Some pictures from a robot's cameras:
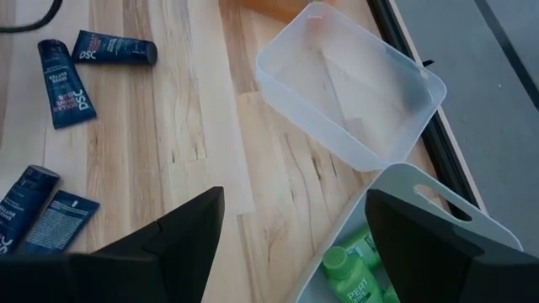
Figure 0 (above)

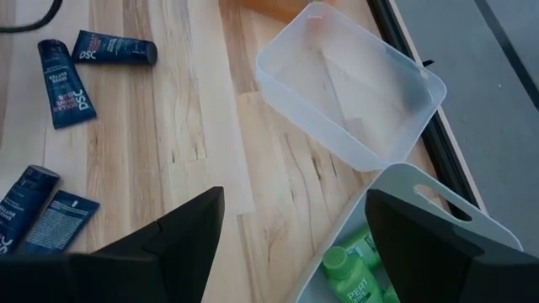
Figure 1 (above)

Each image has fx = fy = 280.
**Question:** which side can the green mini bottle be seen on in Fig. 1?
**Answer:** Right.

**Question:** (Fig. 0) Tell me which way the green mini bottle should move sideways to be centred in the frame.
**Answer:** Left.

